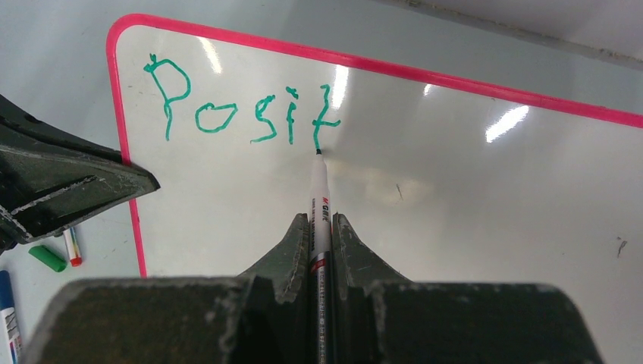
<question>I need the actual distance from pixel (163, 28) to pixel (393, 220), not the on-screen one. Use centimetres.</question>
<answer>17.1 cm.</answer>
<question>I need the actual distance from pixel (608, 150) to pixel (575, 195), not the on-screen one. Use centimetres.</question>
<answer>2.7 cm.</answer>
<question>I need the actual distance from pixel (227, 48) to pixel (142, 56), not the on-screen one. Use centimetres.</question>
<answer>5.3 cm.</answer>
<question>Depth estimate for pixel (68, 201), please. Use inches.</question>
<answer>8.4 in.</answer>
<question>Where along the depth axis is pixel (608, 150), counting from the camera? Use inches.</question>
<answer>6.3 in.</answer>
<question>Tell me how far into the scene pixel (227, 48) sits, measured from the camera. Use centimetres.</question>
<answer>17.4 cm.</answer>
